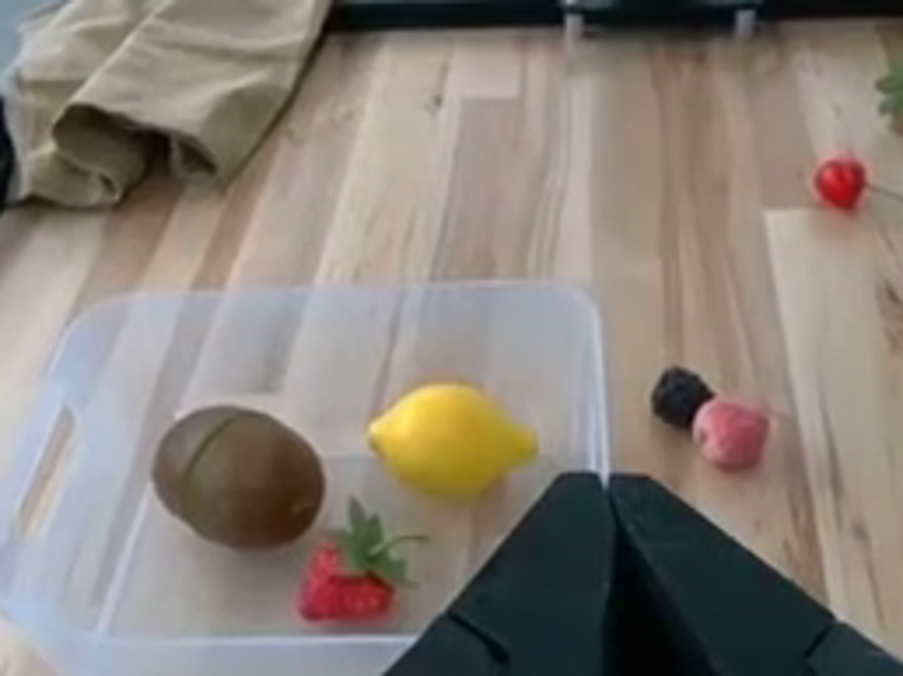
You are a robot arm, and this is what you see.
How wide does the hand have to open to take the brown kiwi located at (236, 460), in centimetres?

6.3 cm

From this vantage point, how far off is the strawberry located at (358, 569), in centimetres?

41.8 cm

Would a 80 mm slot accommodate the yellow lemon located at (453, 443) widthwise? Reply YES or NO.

YES

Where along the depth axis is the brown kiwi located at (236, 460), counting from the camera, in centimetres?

40.6 cm

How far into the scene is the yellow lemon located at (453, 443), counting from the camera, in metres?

0.424 m

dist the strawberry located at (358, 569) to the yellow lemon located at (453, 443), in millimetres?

58 mm

